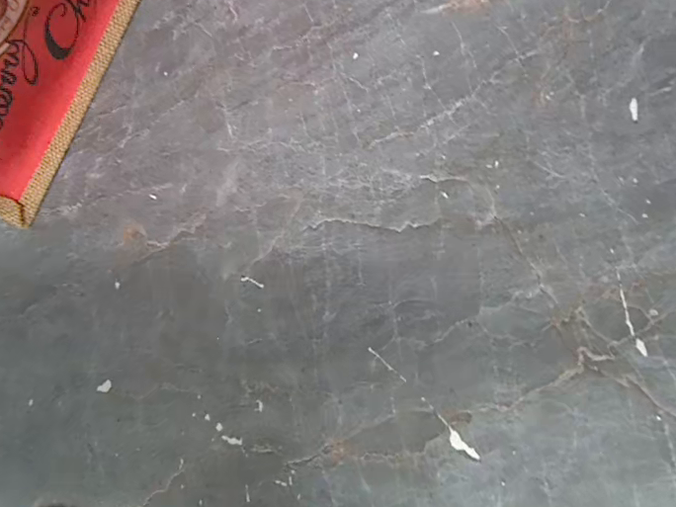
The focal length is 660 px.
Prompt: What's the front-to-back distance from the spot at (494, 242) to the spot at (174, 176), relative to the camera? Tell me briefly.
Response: Depth-wise, the spot at (174, 176) exceeds the spot at (494, 242) by 11.1 centimeters.

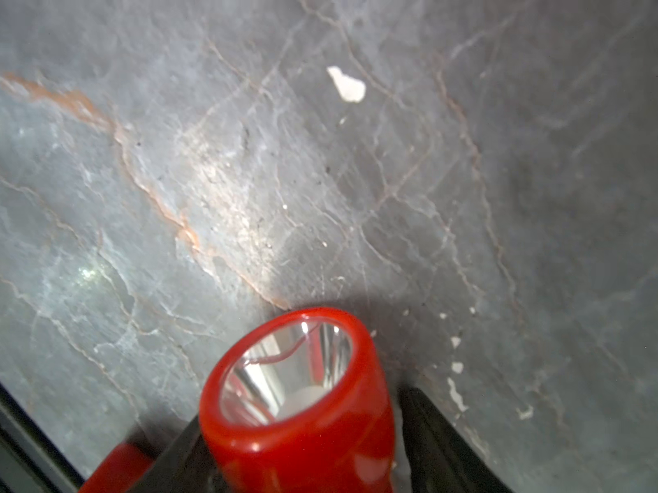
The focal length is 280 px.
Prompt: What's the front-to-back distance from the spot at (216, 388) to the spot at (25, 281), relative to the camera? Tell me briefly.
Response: Depth-wise, the spot at (25, 281) exceeds the spot at (216, 388) by 2.9 centimeters.

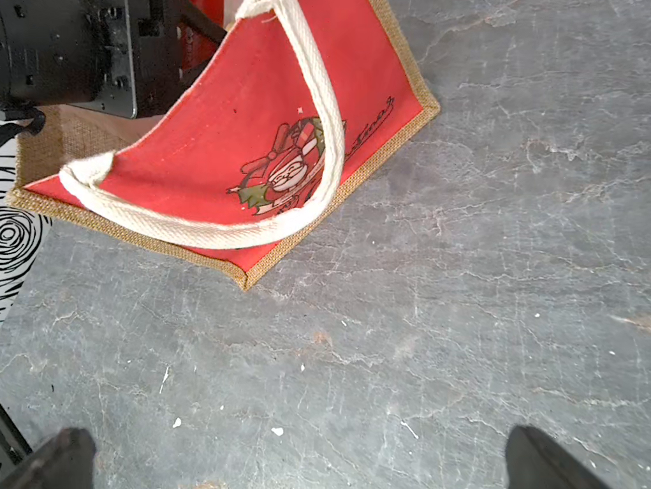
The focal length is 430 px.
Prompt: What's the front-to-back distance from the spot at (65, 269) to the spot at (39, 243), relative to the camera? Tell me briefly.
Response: Depth-wise, the spot at (39, 243) exceeds the spot at (65, 269) by 10.4 centimeters.

